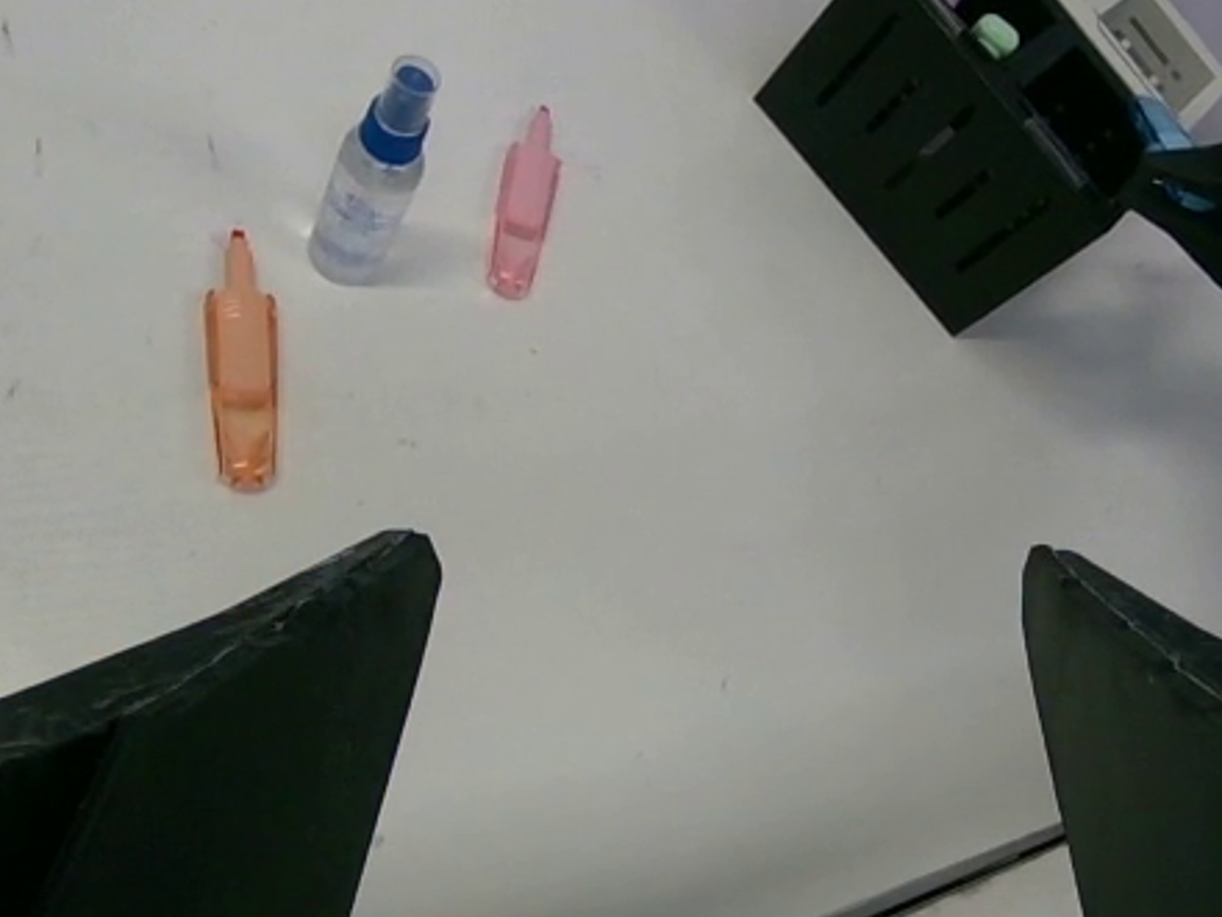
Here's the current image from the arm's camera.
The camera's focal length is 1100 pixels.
Query: Tell me how wide the small blue-capped bottle at x=381, y=165 is. Answer in inches.
Result: 1.1
Query: For this photo, is the orange highlighter at x=240, y=312 or the pink highlighter at x=529, y=179 closer to the camera?
Result: orange highlighter
Query: Between the black container at x=978, y=168 and the small blue-capped bottle at x=381, y=165, how far is it? Answer in inches.
Result: 12.3
